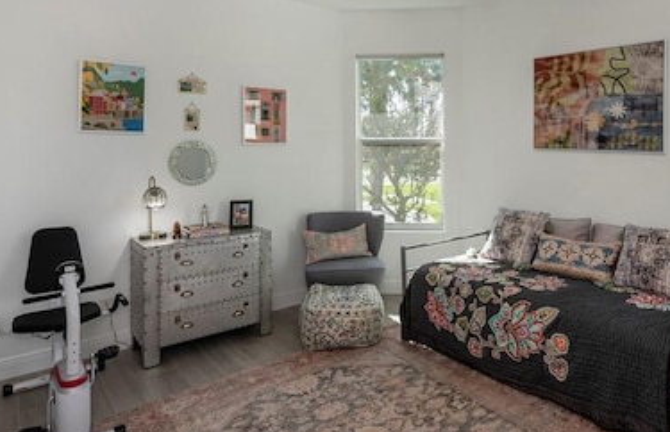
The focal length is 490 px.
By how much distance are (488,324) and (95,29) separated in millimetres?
3333

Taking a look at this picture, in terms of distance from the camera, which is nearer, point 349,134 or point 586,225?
point 586,225

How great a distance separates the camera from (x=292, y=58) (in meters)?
4.46

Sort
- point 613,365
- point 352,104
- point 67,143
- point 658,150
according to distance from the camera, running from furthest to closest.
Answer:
point 352,104, point 67,143, point 658,150, point 613,365

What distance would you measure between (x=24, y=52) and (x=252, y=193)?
183 cm

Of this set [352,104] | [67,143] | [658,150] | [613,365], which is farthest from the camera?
[352,104]

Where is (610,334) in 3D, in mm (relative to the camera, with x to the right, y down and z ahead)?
(1408, 605, 2351)

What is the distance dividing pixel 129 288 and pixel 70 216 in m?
0.65

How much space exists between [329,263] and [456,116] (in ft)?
6.00

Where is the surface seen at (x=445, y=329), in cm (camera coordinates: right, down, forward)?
(77, 76, 327)

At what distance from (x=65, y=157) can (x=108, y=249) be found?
0.69 m

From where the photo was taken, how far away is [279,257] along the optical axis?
15.1 ft

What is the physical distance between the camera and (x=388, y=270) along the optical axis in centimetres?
481

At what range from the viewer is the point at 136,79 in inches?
148

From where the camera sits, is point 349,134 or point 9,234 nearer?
point 9,234

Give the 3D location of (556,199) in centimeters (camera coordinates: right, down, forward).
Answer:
(181, -14, 373)

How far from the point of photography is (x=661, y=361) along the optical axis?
83.8 inches

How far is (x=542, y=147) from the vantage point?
3.78 meters

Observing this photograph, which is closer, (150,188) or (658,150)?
(658,150)

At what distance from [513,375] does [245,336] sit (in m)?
2.06

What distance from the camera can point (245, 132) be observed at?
4299 mm

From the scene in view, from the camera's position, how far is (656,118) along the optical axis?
3.01m

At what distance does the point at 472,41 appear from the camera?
4311mm
